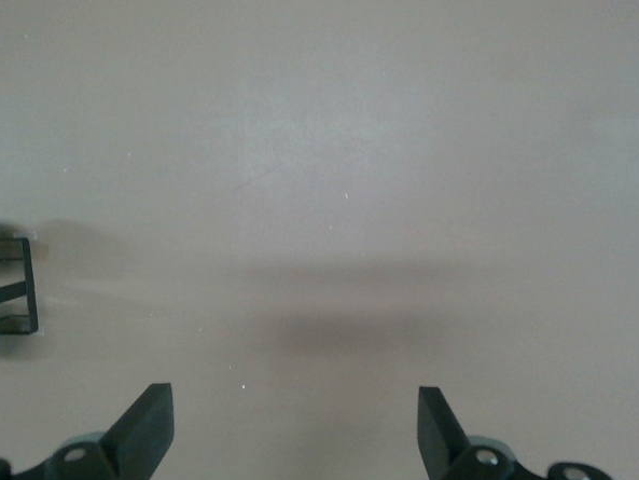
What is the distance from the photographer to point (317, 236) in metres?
0.552

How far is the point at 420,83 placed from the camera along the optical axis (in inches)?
20.65

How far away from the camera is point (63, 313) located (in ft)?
1.888

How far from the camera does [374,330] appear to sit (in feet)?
1.854

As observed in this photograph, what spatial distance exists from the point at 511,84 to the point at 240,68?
1.124 feet

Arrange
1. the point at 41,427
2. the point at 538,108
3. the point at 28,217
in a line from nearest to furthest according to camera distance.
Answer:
the point at 538,108 → the point at 28,217 → the point at 41,427

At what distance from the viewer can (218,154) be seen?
543 mm

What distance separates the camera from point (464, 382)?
57.0 centimetres

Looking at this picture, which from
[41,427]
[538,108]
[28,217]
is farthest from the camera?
[41,427]

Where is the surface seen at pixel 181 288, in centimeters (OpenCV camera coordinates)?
(-18.6, 6.6, 56.6)

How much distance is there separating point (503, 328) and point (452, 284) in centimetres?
9.6

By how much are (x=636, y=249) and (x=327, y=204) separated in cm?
41.5

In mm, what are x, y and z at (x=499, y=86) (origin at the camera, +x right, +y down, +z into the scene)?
(228, -194, 522)

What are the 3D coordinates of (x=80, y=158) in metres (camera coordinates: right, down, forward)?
(-0.313, -0.107, 0.549)

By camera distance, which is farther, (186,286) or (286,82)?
(186,286)

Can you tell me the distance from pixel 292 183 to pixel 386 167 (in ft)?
0.404

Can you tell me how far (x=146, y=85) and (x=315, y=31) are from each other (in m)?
0.226

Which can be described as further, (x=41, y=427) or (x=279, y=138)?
(x=41, y=427)

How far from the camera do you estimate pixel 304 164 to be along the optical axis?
0.541 m

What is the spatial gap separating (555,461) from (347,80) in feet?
1.971

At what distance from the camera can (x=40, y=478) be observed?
105mm

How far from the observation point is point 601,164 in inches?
20.84
